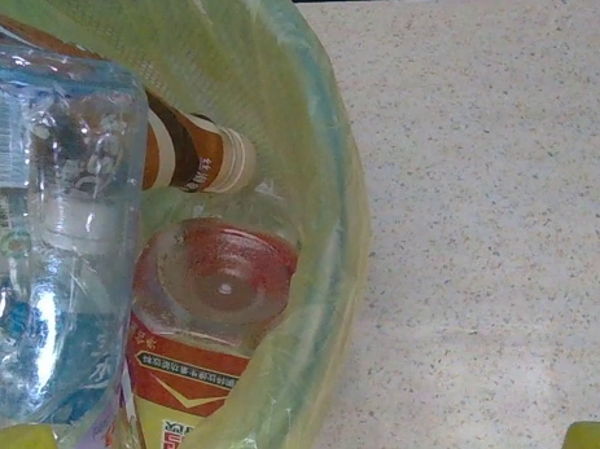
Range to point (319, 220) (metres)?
Estimated at 0.131 metres.
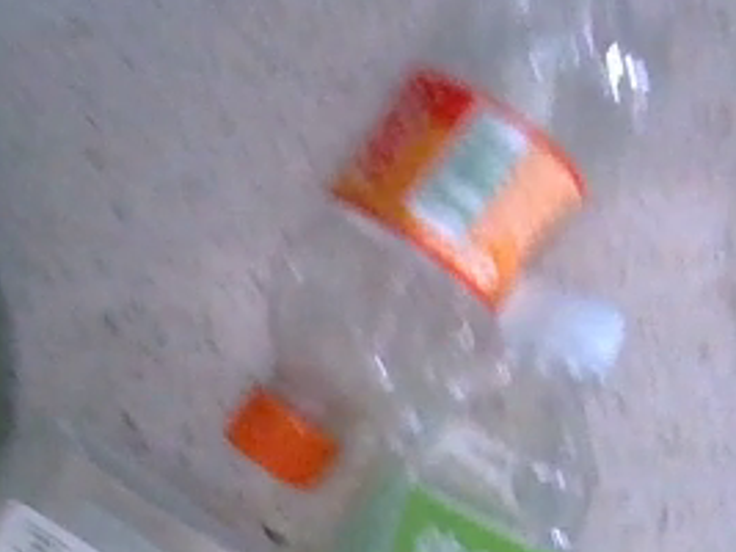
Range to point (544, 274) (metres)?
Estimated at 0.329 metres.
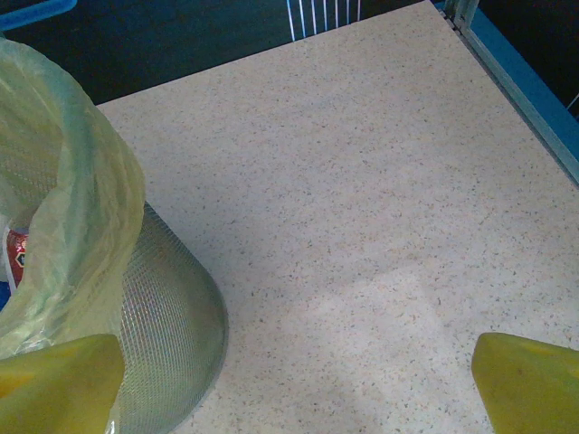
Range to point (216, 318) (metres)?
Estimated at 0.363 metres.
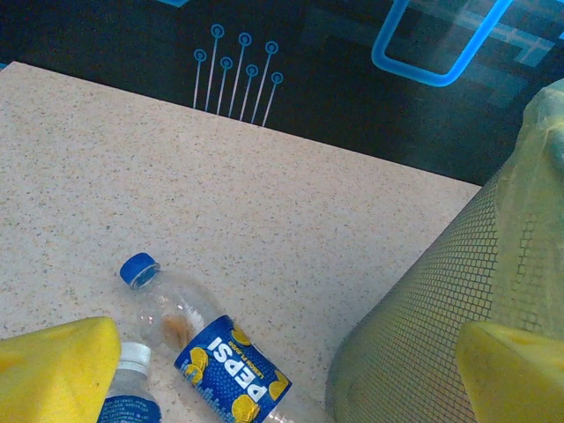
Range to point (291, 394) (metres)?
Estimated at 0.257 metres.
